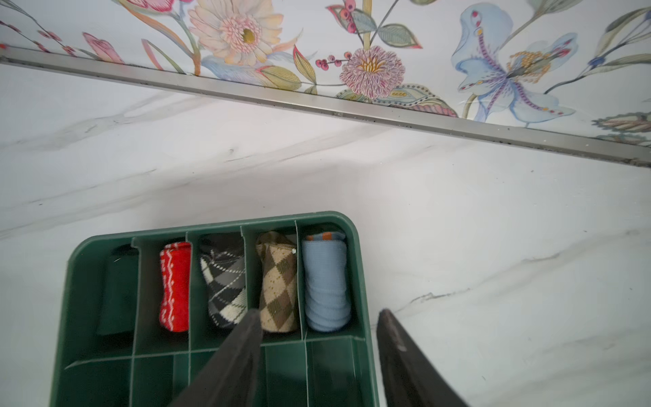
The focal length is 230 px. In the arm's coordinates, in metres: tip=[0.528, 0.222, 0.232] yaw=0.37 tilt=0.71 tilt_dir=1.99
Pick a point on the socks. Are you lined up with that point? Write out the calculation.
Socks: at (326, 282)
Going straight down, the gripper lands at: (320, 280)
Error right in the picture ≈ 0.006 m
Error up in the picture ≈ -0.001 m
Picture right, in the arm's axes = (cos(yaw), sin(yaw)) = (cos(0.37), sin(0.37)) = (0.932, 0.362)
Picture up, in the arm's axes = (-sin(yaw), cos(yaw)) = (-0.362, 0.932)
Move = error right × picture right + error up × picture up = 0.006 × (0.932, 0.362) + (-0.001) × (-0.362, 0.932) = (0.006, 0.001) m
Target = tip + move = (0.528, 0.222) + (0.006, 0.001) = (0.534, 0.223) m
Length of the move = √(0.006² + 0.001²) = 0.006 m
Lined up (within 0.02 m)? 0.006 < 0.02, so yes
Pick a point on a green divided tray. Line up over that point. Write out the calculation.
Green divided tray: at (248, 231)
Going straight down, the gripper lands at: (320, 280)
Error right in the picture ≈ -0.079 m
Error up in the picture ≈ 0.049 m
Picture right, in the arm's axes = (cos(yaw), sin(yaw)) = (cos(0.37), sin(0.37)) = (0.932, 0.362)
Picture up, in the arm's axes = (-sin(yaw), cos(yaw)) = (-0.362, 0.932)
Move = error right × picture right + error up × picture up = -0.079 × (0.932, 0.362) + 0.049 × (-0.362, 0.932) = (-0.091, 0.017) m
Target = tip + move = (0.528, 0.222) + (-0.091, 0.017) = (0.437, 0.239) m
Length of the move = √((-0.091)² + 0.017²) = 0.093 m
Lined up before the move (within 0.02 m)? 0.093 ≥ 0.02, so no
